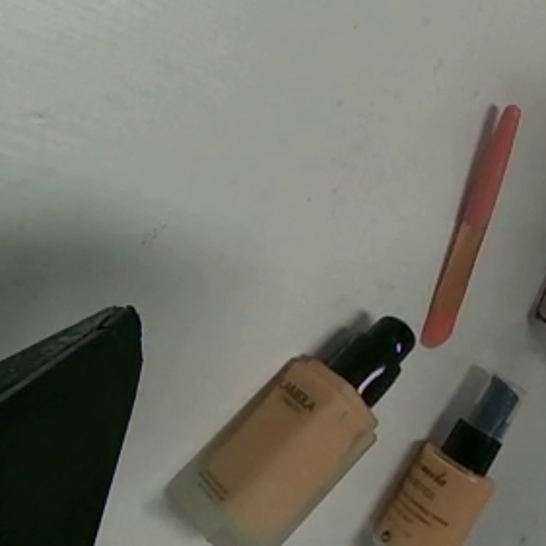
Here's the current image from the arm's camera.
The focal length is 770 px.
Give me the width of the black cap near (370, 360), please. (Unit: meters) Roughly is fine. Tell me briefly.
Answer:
The width of the black cap near (370, 360) is 0.02 m.
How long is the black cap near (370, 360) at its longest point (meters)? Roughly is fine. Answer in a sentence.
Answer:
The actual length of the black cap near (370, 360) is close to 0.03 m.
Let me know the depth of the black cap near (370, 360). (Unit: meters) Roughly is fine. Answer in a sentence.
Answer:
The distance between the camera and the black cap near (370, 360) comes out to 0.28 m.
